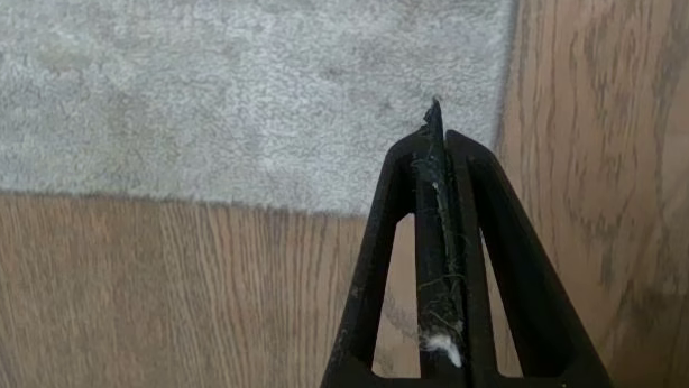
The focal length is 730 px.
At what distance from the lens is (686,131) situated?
0.467m

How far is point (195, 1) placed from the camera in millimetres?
445

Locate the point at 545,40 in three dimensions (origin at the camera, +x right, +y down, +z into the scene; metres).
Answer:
(0.127, -0.096, 0.451)

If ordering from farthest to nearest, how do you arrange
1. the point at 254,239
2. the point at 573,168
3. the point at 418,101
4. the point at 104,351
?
the point at 104,351 > the point at 254,239 > the point at 573,168 > the point at 418,101

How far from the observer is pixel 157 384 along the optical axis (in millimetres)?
585

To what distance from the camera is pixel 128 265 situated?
0.541m

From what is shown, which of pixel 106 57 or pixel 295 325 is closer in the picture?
pixel 106 57

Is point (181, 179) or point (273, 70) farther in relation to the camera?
point (181, 179)

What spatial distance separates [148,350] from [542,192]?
0.322m

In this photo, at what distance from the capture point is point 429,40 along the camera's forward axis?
0.436 m

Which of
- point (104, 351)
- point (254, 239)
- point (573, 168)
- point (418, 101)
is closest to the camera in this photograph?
point (418, 101)

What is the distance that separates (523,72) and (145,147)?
0.825ft

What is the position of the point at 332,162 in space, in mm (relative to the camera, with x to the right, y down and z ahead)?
(-7, -20, 464)

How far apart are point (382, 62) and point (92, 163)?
20.8 cm

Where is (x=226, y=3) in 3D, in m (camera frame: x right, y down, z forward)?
(-0.071, -0.115, 0.443)

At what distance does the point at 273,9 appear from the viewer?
441mm

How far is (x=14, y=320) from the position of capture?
57.0 cm

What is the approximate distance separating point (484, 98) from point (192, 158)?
193mm

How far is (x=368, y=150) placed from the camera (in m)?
0.459

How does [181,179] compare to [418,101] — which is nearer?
[418,101]

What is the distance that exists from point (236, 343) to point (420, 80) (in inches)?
10.03

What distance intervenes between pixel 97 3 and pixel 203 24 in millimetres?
67

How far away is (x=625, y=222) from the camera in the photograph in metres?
0.497
